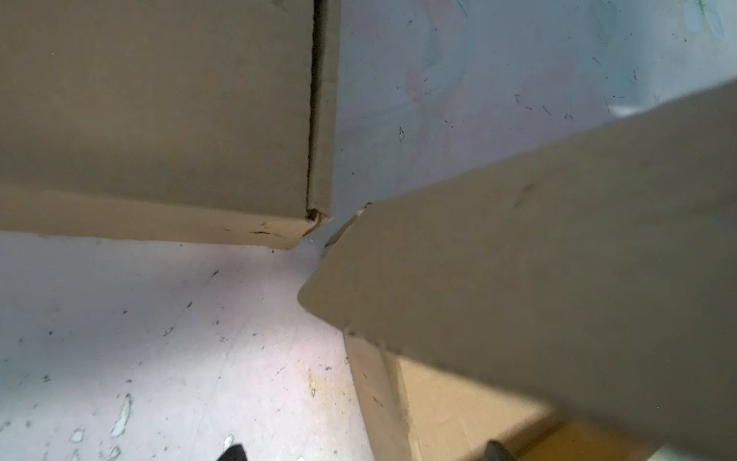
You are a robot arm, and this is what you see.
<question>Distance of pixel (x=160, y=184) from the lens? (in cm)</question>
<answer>10.5 centimeters</answer>
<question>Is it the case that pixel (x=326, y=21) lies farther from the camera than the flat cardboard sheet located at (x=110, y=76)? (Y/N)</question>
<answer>Y</answer>
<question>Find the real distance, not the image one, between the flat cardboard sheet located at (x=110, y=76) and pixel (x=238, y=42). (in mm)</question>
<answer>42 millimeters</answer>
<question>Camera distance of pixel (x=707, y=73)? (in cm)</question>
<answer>39.1 centimeters</answer>
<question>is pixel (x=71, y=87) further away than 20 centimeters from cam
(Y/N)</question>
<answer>N</answer>
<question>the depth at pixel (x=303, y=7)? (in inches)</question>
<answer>5.3 inches</answer>
